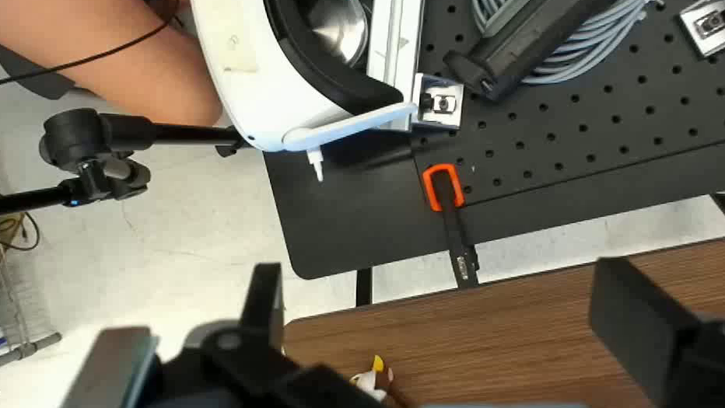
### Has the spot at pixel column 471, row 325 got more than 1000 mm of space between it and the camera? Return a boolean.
False

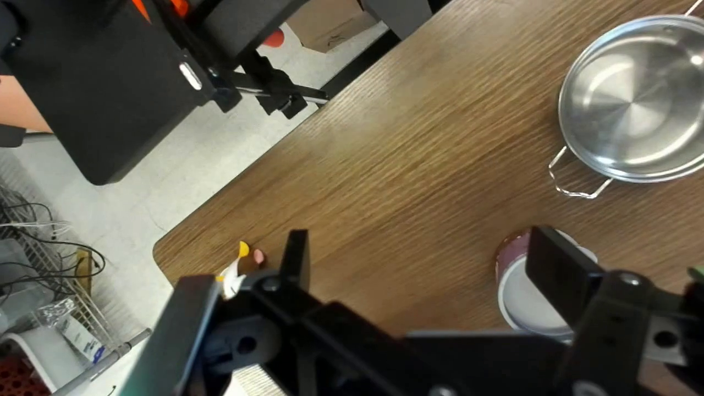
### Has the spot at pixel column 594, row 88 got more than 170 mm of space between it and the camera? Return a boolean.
True

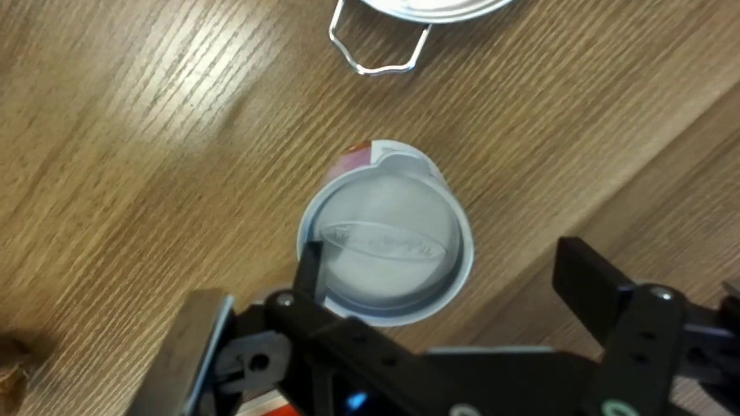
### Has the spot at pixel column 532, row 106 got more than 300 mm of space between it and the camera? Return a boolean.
False

